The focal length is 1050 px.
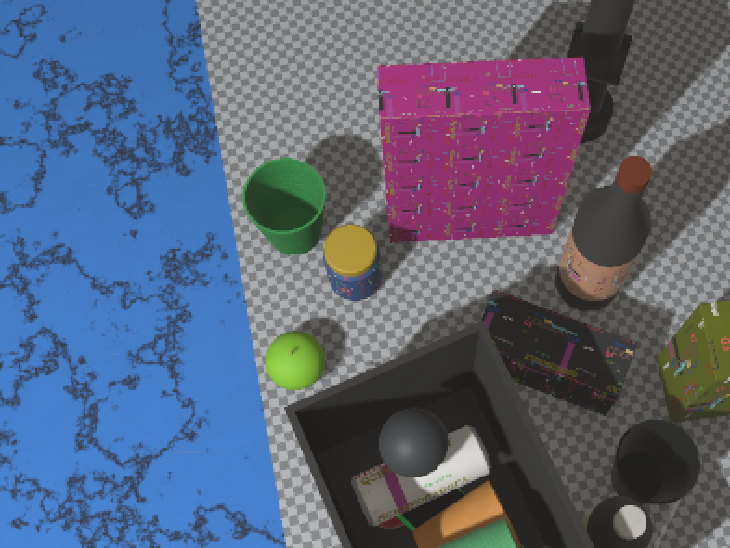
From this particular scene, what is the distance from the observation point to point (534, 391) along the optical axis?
1.175 meters

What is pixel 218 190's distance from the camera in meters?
2.172

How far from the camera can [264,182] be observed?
119.9cm

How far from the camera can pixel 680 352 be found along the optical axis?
107.6cm

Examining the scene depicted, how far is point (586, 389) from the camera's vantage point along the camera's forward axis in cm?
109.3

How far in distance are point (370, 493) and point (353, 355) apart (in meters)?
0.215

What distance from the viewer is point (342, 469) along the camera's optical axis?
1155 millimetres

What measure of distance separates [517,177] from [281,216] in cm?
31.3

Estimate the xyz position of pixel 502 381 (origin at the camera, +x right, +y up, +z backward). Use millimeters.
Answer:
(128, -100, -966)

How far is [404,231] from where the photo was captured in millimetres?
1212

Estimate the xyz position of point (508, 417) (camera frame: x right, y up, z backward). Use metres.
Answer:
(0.140, -0.140, -1.016)

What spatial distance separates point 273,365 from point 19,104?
4.422 feet

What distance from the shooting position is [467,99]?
95.9 centimetres

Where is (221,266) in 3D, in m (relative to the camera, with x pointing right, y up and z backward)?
(-0.280, 0.014, -2.116)

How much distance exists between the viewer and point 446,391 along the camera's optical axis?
1152 mm
